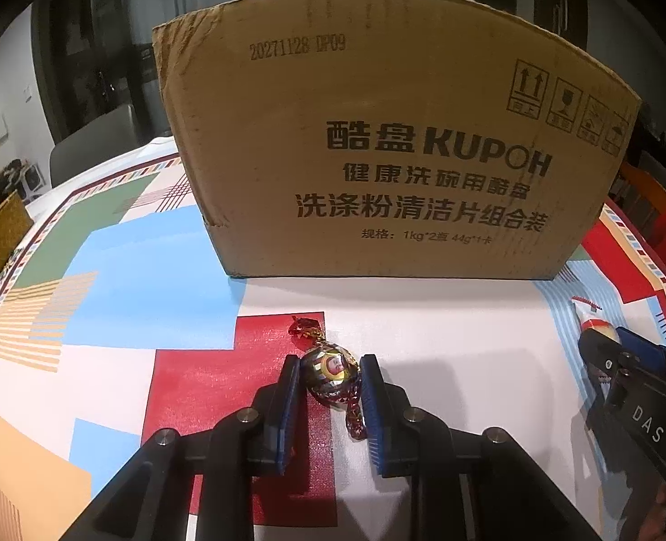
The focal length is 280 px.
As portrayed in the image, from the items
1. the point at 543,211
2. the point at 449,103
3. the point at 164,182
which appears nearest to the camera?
the point at 449,103

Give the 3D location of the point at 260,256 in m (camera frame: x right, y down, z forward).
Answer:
(-0.040, -0.008, 0.152)

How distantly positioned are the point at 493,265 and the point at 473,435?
0.378ft

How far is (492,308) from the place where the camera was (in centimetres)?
14.6

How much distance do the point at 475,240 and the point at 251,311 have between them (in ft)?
0.42

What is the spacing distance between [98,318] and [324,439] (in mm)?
179

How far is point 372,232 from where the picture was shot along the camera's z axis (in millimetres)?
137

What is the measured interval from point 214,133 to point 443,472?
0.444ft

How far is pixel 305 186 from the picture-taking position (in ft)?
0.39

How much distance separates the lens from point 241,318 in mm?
146

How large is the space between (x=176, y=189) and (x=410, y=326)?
28.3 cm

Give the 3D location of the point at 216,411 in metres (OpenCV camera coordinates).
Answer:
(-0.054, 0.065, 0.110)

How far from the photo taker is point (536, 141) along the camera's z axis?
0.09 metres

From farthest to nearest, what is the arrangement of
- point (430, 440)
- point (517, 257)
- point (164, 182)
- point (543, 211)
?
point (164, 182) → point (517, 257) → point (543, 211) → point (430, 440)

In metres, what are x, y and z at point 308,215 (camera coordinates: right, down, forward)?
(-0.011, -0.026, 0.130)

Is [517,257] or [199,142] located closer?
[199,142]

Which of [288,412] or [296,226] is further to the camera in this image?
[296,226]

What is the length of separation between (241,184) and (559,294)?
212 mm

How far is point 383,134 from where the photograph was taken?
0.320ft

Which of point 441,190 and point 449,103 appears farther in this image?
point 441,190

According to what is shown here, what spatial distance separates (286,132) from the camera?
0.321ft

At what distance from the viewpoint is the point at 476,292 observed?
15.5 centimetres

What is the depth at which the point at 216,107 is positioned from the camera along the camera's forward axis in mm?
88
